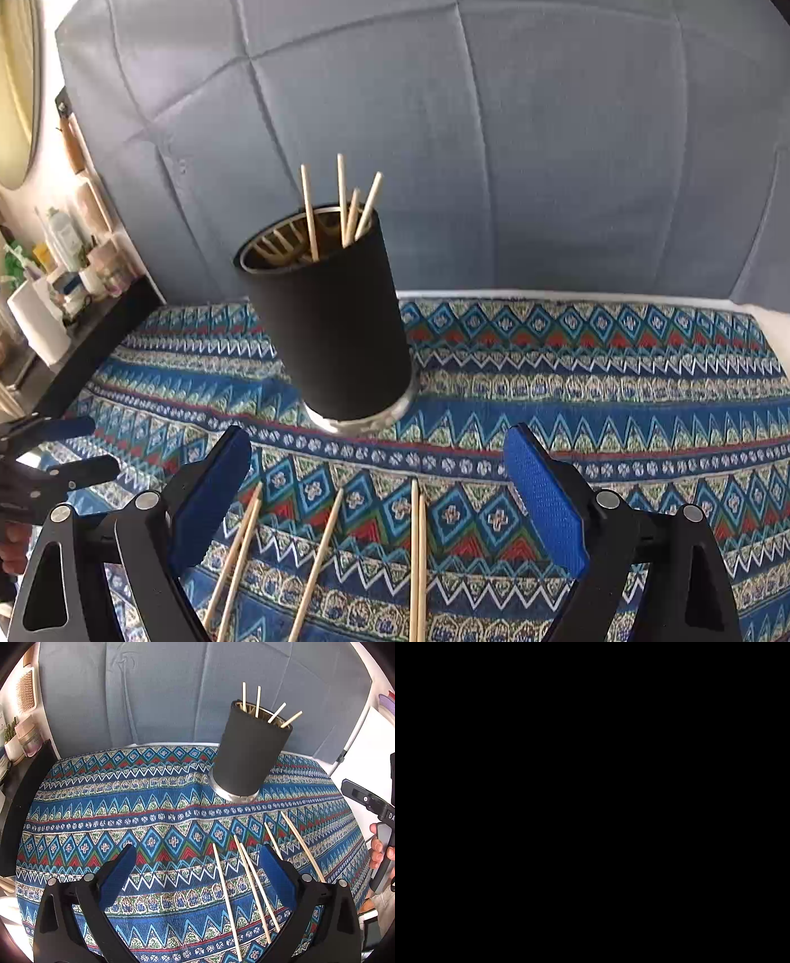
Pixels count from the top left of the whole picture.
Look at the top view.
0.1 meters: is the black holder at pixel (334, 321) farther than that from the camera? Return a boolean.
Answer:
True
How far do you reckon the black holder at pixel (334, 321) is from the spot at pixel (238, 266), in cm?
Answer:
7.6 centimeters.
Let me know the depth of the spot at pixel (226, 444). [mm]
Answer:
88 millimeters.
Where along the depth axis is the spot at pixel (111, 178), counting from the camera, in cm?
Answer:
38.8 centimeters.
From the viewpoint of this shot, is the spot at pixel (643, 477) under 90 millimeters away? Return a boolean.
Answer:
False
